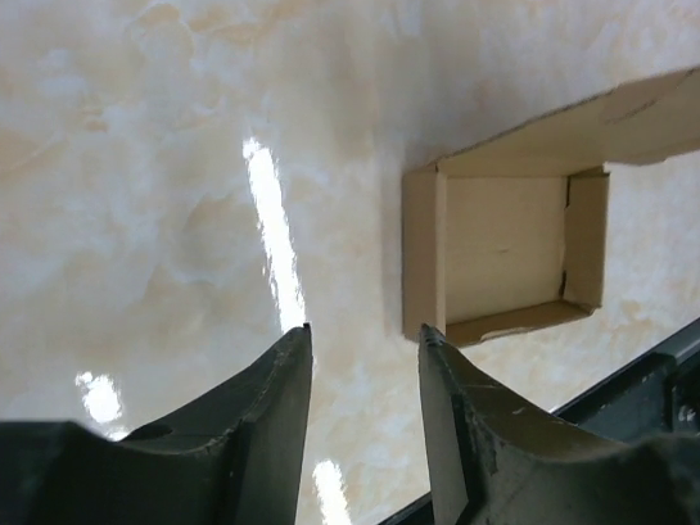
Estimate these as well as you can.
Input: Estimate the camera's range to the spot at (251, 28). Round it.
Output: 20 centimetres
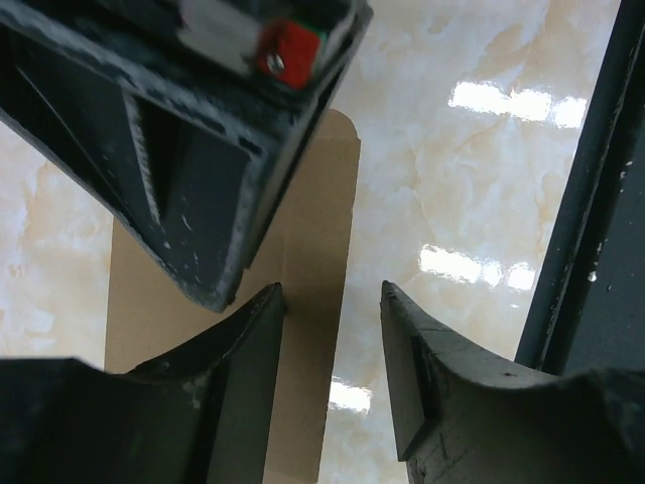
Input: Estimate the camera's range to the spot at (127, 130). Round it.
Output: 8 centimetres
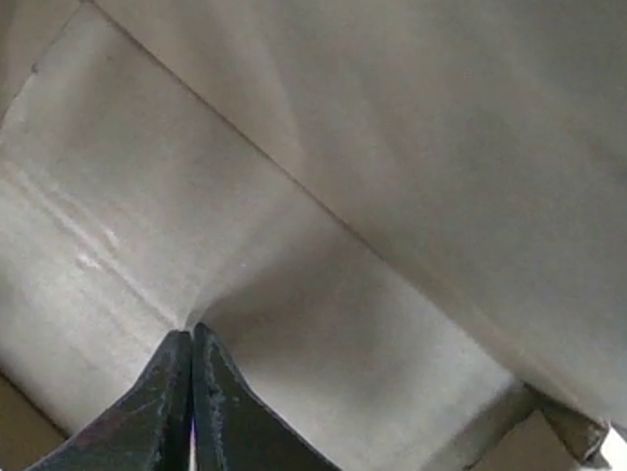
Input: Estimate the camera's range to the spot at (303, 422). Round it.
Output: 16 centimetres
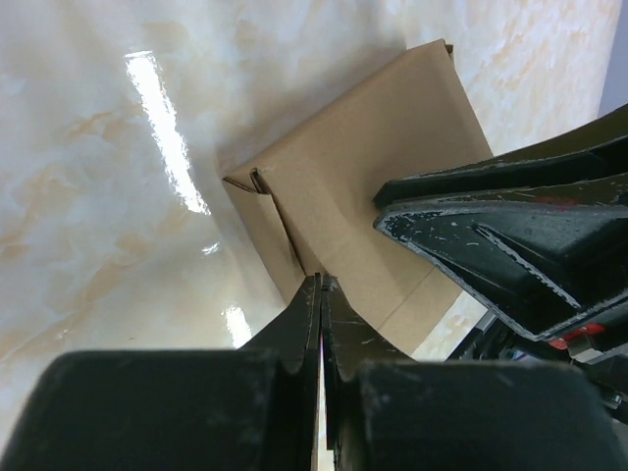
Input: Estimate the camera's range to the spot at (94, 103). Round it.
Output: 11 centimetres
